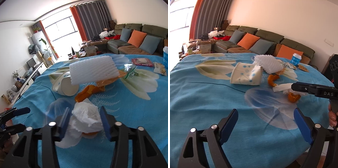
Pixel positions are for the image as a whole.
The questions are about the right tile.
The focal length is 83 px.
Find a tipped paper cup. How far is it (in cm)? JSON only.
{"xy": [246, 75], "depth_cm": 19.5}
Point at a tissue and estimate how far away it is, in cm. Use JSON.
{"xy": [282, 87], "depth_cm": 21.7}
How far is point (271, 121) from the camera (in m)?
0.15
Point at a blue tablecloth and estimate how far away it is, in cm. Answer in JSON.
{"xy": [197, 97], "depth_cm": 12.4}
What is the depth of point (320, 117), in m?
0.19
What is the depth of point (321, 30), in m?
1.12
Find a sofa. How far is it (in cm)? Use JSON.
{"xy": [270, 35], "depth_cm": 154.7}
